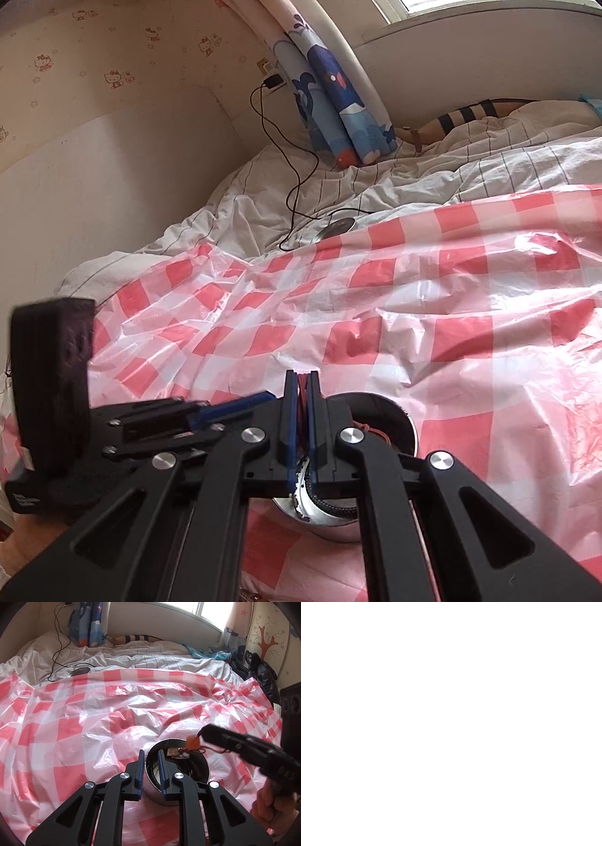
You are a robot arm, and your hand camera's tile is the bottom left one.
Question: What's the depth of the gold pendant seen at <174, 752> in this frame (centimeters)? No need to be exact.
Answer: From the viewpoint of this photo, the gold pendant seen at <174, 752> is 19 centimeters away.

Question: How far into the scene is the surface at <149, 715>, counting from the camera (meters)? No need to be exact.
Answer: Along the camera's viewing axis, the surface at <149, 715> is 0.27 meters out.

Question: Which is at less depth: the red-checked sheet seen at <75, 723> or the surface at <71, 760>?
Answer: Of the red-checked sheet seen at <75, 723> and the surface at <71, 760>, the camera is closer to the surface at <71, 760>.

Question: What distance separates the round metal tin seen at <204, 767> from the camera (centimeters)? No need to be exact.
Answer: The distance from the camera to the round metal tin seen at <204, 767> is 16 centimeters.

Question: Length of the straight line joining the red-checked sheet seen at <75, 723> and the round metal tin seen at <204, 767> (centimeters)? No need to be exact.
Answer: The distance separating the red-checked sheet seen at <75, 723> and the round metal tin seen at <204, 767> is roughly 24 centimeters.

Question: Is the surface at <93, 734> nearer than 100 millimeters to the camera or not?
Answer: no

